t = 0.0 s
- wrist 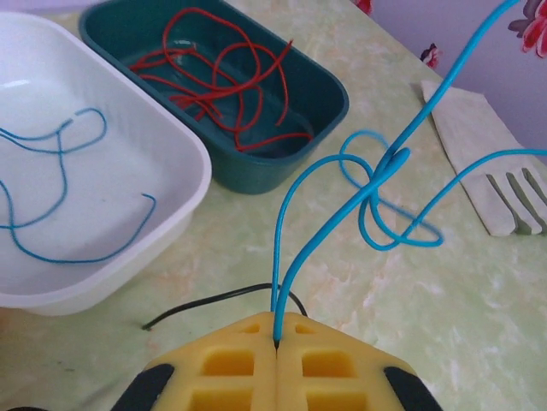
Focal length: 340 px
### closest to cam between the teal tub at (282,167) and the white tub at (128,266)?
The white tub

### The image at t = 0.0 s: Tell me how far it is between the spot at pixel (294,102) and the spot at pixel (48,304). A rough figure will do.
Roughly 30 centimetres

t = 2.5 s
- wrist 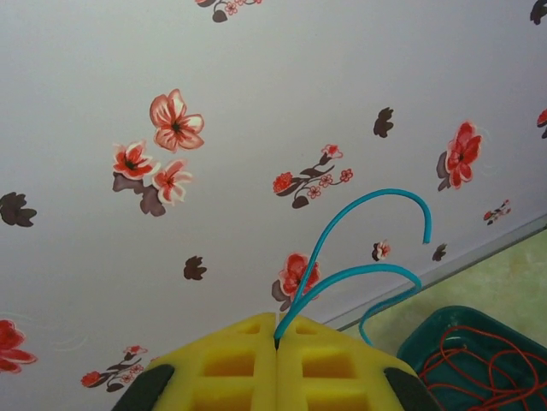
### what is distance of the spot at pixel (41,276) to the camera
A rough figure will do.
Roughly 40 centimetres

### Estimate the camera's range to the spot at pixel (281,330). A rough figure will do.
Roughly 8 centimetres

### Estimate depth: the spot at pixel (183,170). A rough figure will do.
Roughly 40 centimetres

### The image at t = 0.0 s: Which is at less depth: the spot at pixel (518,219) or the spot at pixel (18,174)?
The spot at pixel (18,174)

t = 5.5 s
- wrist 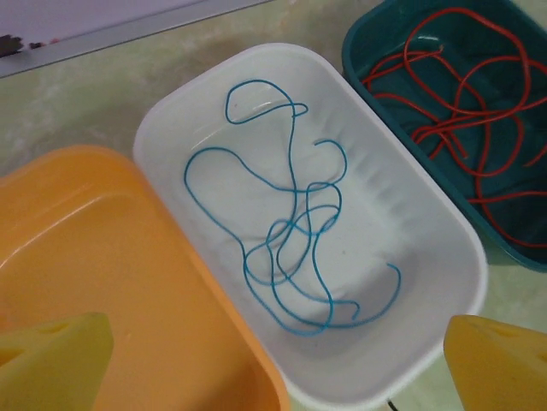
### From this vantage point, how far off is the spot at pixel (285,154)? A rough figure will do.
Roughly 30 centimetres

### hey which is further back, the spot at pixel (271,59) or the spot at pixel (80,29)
The spot at pixel (80,29)

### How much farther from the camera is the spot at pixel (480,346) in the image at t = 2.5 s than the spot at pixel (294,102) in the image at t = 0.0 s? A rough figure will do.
12 centimetres

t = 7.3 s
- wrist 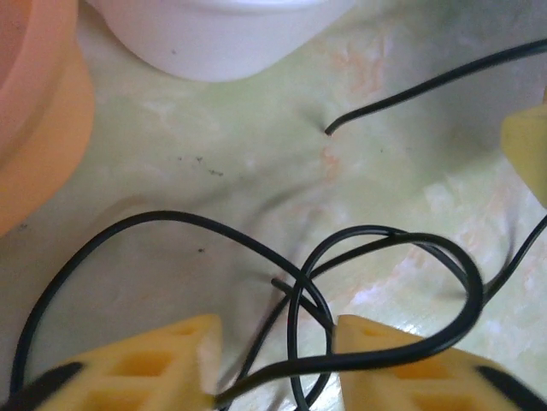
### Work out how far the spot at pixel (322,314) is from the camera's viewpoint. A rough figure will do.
Roughly 13 centimetres

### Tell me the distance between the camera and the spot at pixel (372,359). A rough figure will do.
Roughly 6 centimetres

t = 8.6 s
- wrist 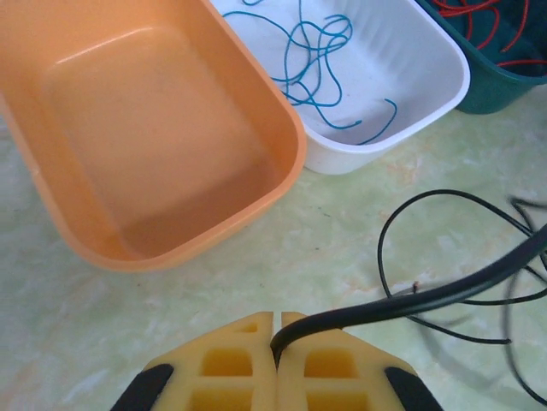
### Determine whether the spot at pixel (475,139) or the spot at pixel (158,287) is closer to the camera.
The spot at pixel (158,287)

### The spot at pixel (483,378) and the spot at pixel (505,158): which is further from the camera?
The spot at pixel (505,158)

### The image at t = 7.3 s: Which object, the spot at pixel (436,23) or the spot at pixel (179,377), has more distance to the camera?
The spot at pixel (436,23)

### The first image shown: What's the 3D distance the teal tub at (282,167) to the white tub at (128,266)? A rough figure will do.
Roughly 13 centimetres

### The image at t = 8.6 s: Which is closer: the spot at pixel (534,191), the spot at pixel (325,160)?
The spot at pixel (325,160)

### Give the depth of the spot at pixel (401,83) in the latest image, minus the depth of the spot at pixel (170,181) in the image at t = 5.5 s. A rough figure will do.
5 centimetres

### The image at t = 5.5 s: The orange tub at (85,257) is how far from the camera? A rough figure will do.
Roughly 26 centimetres

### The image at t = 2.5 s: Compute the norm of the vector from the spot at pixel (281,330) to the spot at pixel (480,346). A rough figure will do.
Roughly 55 centimetres

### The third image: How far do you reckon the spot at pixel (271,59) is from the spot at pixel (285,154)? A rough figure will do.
Roughly 8 centimetres

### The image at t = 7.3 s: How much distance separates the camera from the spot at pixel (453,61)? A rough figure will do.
Roughly 17 centimetres

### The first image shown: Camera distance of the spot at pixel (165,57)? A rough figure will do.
Roughly 38 centimetres

